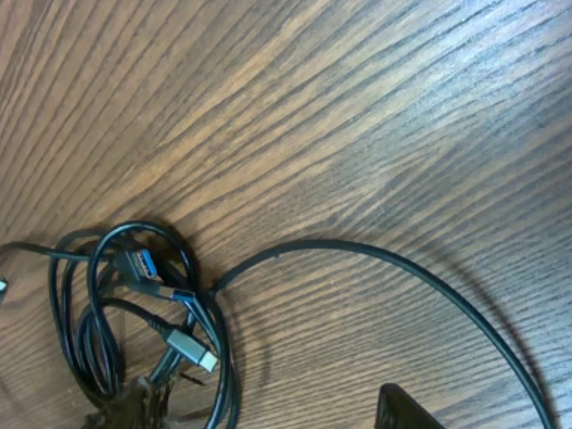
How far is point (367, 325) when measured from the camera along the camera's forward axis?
0.692 ft

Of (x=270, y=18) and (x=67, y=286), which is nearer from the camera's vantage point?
(x=270, y=18)

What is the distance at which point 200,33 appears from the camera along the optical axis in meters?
0.209

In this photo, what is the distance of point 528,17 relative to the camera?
0.153 m

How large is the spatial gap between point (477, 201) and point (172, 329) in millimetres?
163

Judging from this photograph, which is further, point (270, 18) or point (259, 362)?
point (259, 362)

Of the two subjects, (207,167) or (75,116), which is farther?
(75,116)

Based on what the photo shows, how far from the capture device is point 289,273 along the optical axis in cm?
22.2

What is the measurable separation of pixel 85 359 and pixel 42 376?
7.5 cm

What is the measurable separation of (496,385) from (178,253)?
159 millimetres

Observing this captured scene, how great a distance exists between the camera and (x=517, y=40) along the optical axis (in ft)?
0.513

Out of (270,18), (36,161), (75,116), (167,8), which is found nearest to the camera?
(270,18)

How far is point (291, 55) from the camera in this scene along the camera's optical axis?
0.633ft

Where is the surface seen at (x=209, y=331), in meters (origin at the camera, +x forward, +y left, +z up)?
(0.242, 0.039, -0.059)

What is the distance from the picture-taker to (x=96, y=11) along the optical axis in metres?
0.231

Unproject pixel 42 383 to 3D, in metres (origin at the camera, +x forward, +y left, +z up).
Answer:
(0.353, 0.182, -0.127)

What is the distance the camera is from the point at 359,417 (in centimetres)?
22.7

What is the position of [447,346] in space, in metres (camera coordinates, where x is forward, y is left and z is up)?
(0.196, -0.066, -0.054)

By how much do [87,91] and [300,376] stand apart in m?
0.181

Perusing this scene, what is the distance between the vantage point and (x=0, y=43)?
0.269 metres

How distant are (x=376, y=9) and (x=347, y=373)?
15.4cm

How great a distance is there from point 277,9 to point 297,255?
0.335 ft

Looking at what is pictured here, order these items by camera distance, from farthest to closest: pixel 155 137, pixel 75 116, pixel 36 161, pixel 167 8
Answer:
pixel 36 161 > pixel 75 116 > pixel 155 137 > pixel 167 8
